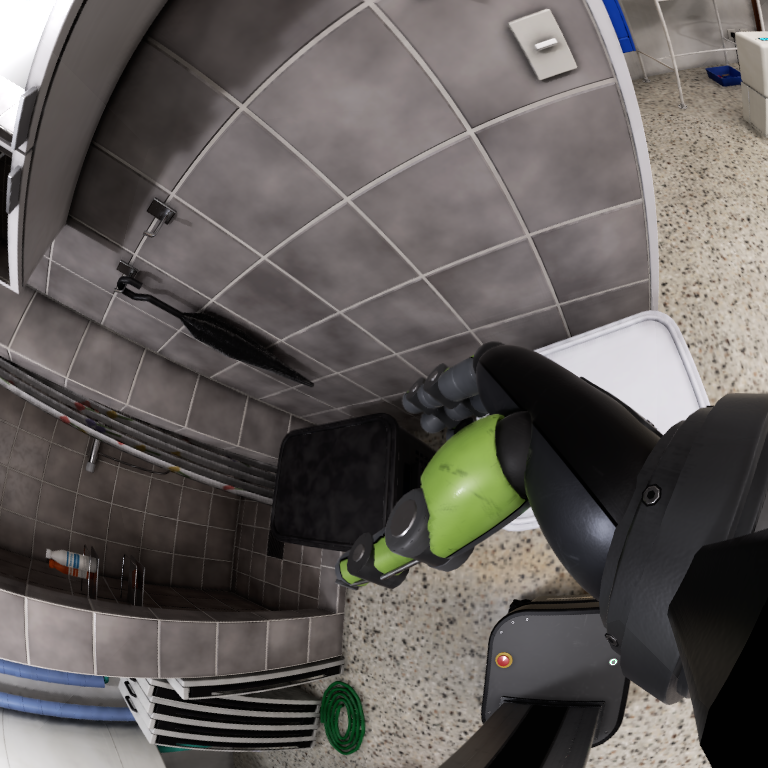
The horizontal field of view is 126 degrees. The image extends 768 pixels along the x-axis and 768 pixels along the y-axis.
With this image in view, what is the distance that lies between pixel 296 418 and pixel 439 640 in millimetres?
1014

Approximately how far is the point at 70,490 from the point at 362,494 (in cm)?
157.7

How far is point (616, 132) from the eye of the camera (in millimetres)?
296

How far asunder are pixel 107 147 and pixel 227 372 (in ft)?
2.548

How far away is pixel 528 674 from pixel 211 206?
121.9 centimetres

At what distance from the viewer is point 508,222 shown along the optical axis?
1.560 feet

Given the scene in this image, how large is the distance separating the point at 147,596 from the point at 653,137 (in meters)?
3.429

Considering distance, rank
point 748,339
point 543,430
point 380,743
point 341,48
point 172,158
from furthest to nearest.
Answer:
1. point 380,743
2. point 748,339
3. point 172,158
4. point 341,48
5. point 543,430

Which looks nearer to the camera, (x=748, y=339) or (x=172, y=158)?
(x=172, y=158)

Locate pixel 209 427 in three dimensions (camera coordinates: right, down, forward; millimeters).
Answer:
(-568, 142, 1031)

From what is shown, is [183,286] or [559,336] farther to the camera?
[559,336]

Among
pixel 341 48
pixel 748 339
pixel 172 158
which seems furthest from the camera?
pixel 748 339

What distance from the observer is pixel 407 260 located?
57.7 centimetres

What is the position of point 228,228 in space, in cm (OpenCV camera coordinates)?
(-26.4, -26.4, 51.0)

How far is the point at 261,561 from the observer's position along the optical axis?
5.440 ft

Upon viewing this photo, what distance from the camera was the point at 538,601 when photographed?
2.517 feet

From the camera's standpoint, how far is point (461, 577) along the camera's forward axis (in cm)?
107.0

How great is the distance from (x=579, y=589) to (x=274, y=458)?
3.729ft

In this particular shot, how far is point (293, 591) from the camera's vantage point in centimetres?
144.7

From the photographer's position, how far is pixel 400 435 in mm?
777

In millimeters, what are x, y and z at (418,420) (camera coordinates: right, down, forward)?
(130, 138, 1308)

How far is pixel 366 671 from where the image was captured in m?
1.093

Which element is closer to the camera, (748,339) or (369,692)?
(748,339)
